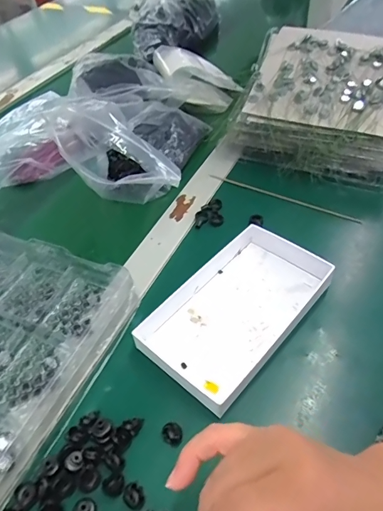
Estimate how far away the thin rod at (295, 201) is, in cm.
49.1
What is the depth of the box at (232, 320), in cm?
37.6
